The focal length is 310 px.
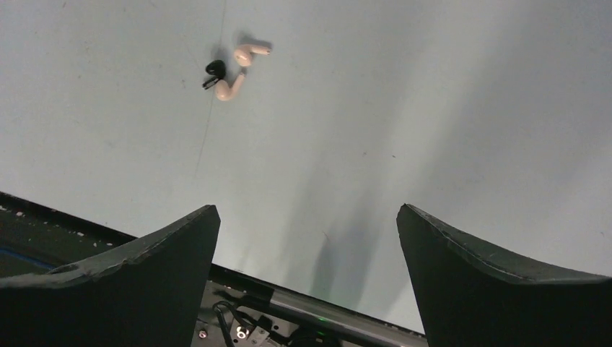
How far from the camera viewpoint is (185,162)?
0.317 metres

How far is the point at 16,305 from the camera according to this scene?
0.049 m

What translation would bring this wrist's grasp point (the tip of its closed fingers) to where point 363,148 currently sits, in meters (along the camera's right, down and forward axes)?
(0.052, -0.042, 0.141)

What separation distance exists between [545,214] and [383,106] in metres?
0.185

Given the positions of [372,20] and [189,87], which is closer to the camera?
[372,20]

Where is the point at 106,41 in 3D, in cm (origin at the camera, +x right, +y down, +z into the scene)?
(-19.0, -12.5, 28.8)

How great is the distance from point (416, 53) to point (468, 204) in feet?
0.485

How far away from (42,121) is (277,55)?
26.0cm

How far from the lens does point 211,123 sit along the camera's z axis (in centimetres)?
30.1

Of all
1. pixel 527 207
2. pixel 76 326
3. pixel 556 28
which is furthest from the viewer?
pixel 527 207

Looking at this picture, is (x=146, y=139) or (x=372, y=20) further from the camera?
(x=146, y=139)

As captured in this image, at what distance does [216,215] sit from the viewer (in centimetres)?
14.5

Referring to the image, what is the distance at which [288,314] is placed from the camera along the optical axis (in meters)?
0.354

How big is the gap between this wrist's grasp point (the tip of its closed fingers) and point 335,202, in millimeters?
164

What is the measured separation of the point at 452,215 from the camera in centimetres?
30.1

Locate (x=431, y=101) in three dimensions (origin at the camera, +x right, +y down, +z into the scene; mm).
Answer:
(107, -64, 271)

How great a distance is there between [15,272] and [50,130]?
20.0 centimetres

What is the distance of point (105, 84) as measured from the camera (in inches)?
11.87

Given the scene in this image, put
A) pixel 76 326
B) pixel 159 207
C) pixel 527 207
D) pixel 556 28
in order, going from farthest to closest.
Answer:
1. pixel 159 207
2. pixel 527 207
3. pixel 556 28
4. pixel 76 326

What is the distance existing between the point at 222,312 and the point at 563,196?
0.371 m

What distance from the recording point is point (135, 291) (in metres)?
0.078

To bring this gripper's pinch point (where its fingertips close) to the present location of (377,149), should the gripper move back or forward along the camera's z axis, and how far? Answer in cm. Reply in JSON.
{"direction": "forward", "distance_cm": 14.0}

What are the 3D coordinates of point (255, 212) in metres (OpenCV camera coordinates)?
(-0.056, 0.039, 0.325)

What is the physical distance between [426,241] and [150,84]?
28.9cm

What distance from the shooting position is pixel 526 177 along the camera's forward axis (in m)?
0.281

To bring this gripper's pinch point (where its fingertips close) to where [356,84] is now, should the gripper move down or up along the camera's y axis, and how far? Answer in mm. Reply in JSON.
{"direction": "up", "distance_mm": 97}
